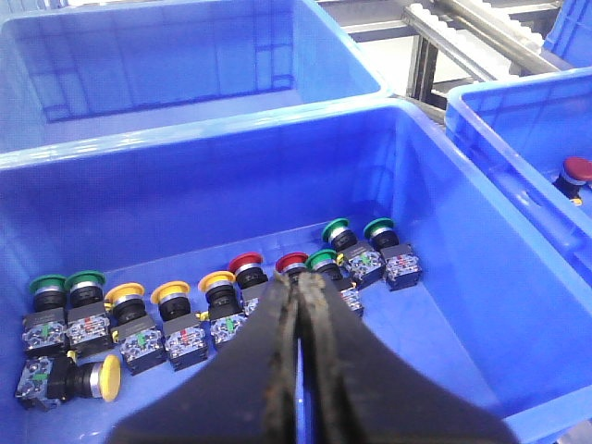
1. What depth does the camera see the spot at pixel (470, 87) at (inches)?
19.6
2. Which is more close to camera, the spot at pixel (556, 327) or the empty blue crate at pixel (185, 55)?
spot at pixel (556, 327)
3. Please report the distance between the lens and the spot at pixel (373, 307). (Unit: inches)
18.9
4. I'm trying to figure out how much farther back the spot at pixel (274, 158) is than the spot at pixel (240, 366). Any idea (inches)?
15.5
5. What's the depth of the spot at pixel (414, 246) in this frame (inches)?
19.7
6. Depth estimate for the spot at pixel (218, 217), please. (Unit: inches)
19.5
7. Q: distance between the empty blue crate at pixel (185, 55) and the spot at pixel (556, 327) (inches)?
23.7
